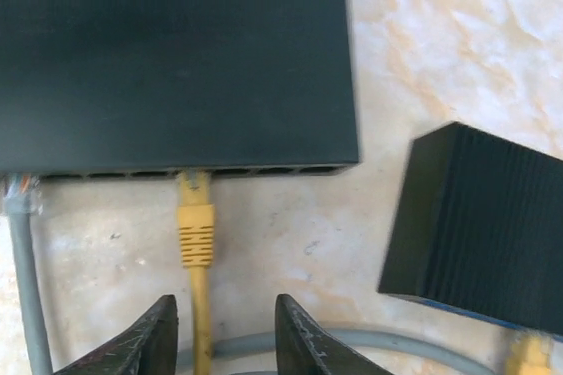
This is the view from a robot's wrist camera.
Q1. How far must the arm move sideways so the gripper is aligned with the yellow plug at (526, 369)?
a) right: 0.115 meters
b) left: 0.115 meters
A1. a

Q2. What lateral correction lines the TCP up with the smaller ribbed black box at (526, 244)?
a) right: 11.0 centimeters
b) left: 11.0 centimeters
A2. a

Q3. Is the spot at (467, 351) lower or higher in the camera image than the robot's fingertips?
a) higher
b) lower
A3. b

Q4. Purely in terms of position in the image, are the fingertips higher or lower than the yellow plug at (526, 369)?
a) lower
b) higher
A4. b

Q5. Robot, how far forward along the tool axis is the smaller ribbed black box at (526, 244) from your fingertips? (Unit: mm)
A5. 20 millimeters

